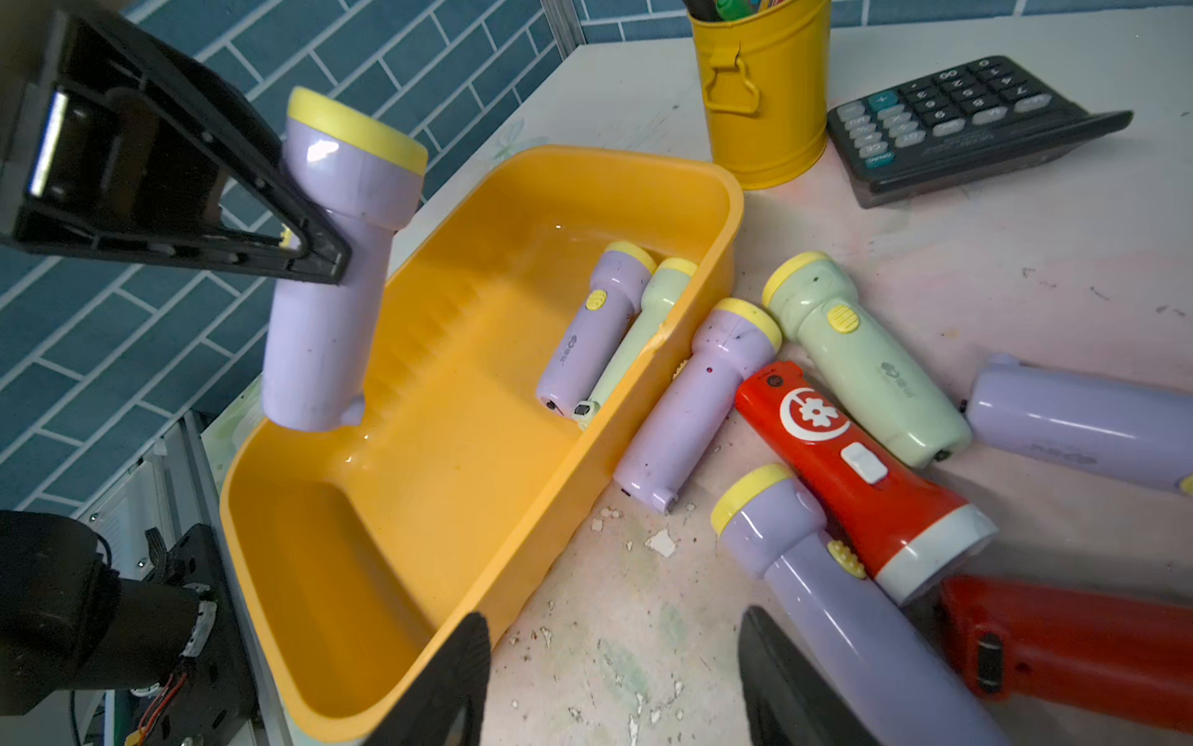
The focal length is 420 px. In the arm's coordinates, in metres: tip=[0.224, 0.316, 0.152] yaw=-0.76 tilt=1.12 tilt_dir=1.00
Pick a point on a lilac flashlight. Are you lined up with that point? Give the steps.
Lilac flashlight: pixel (329, 311)
Spot straight below the gripper: (708, 672)
Offset right in the picture ≈ -0.106 m
Offset up in the picture ≈ 0.104 m
Picture right, in the arm's axes = (cos(yaw), sin(yaw)) = (cos(-0.76), sin(-0.76)) = (0.725, -0.689)
Picture up, in the arm's axes = (-sin(yaw), cos(yaw)) = (0.689, 0.725)
Move = offset right × picture right + offset up × picture up = -0.106 × (0.725, -0.689) + 0.104 × (0.689, 0.725) = (-0.005, 0.148) m
Goal = tip + move = (0.224, 0.316) + (-0.005, 0.148) = (0.219, 0.464) m
Length of the move = √((-0.005)² + 0.148²) = 0.148 m
Lined up (within 0.02 m)? 0.148 ≥ 0.02, so no
